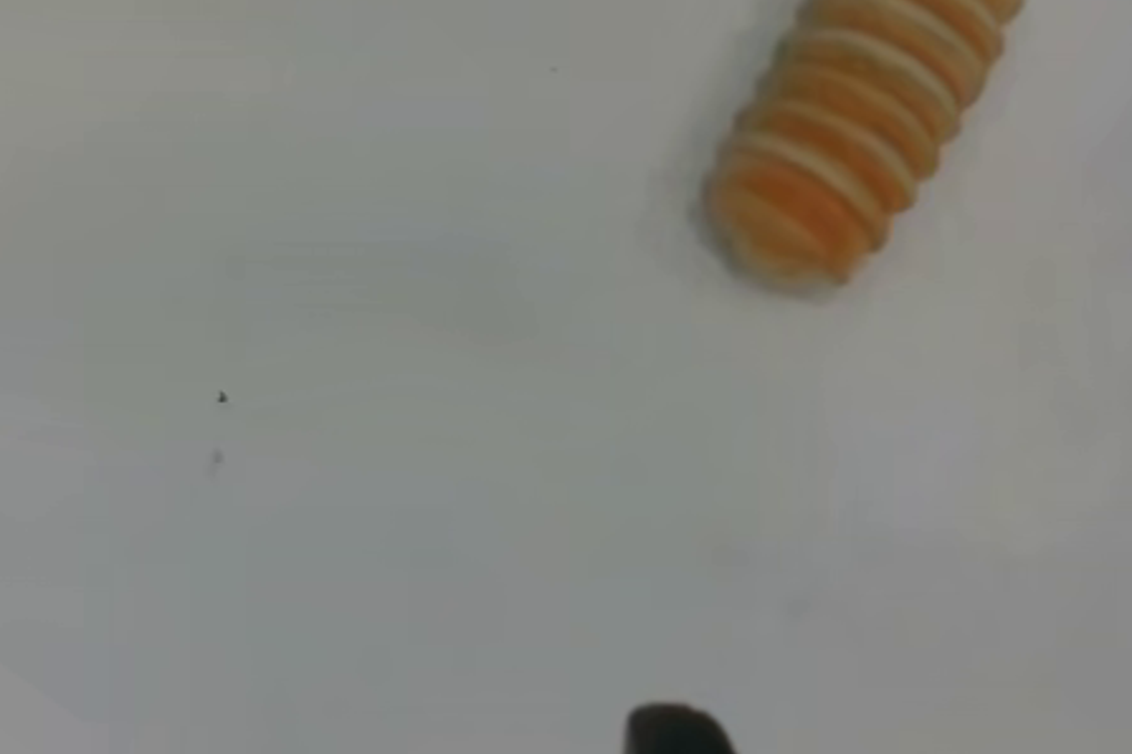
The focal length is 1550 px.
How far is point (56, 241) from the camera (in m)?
0.518
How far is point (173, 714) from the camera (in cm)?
47.0
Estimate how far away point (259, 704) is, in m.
0.471
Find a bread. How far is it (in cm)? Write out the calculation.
Position in the image: (862, 92)
Opposite edges: (781, 43), (948, 143)
Span in pixels = √((948 − 781)² + (143 − 43)²) = 195 px
True span ≈ 6.2 cm
Depth = focal length × true span / span in pixels = 1550 × 6.2 / 195 = 49.3 cm
